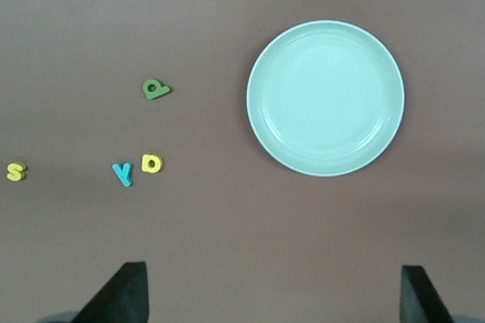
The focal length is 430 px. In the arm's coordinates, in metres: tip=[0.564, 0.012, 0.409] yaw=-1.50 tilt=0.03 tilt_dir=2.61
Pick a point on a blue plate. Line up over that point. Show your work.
Blue plate: at (324, 89)
Spot straight below the gripper: (299, 121)
Gap right in the image ≈ 0.032 m
Gap up in the image ≈ 0.042 m
Image right, in the arm's axes = (cos(yaw), sin(yaw)) = (cos(-1.50), sin(-1.50)) = (0.071, -0.997)
Image up, in the arm's axes = (-sin(yaw), cos(yaw)) = (0.997, 0.071)
Move = gap right × image right + gap up × image up = 0.032 × (0.071, -0.997) + 0.042 × (0.997, 0.071) = (0.044, -0.029) m
Goal = tip + move = (0.564, 0.012) + (0.044, -0.029) = (0.608, -0.017) m
Length of the move = √(0.044² + (-0.029)²) = 0.053 m
Lined up already (within 0.02 m)? 0.053 ≥ 0.02, so no
